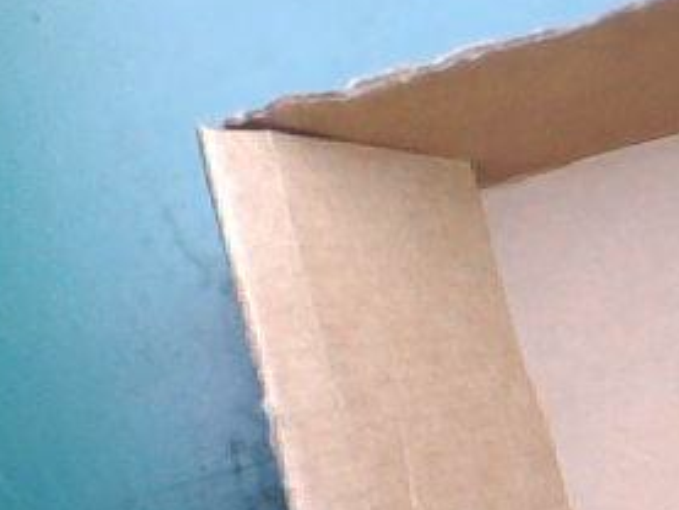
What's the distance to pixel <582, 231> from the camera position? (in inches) 13.2
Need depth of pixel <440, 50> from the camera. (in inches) 14.4
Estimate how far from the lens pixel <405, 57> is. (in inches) 14.4
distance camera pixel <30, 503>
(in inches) 13.2
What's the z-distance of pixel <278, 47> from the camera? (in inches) 14.4
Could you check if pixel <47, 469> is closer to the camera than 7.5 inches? no
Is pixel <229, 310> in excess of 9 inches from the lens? yes
